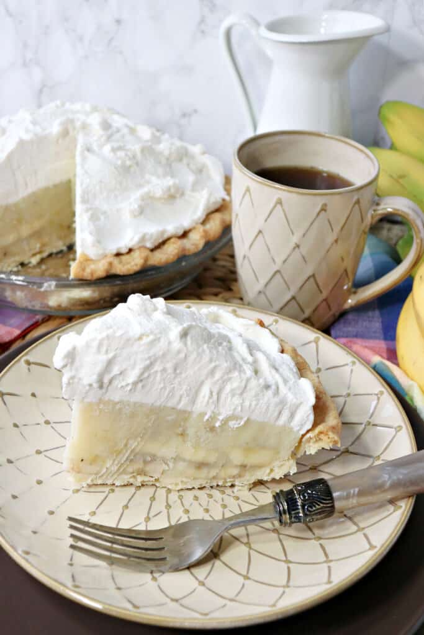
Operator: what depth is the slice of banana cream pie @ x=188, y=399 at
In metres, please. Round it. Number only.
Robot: 0.48
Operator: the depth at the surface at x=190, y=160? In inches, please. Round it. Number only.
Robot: 27
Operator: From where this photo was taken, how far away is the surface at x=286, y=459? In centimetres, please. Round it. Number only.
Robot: 49
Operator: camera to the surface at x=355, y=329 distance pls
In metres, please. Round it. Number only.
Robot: 0.62
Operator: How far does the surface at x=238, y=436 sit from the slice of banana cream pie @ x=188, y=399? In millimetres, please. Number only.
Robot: 33
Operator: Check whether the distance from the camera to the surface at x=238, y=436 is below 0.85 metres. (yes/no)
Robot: Yes
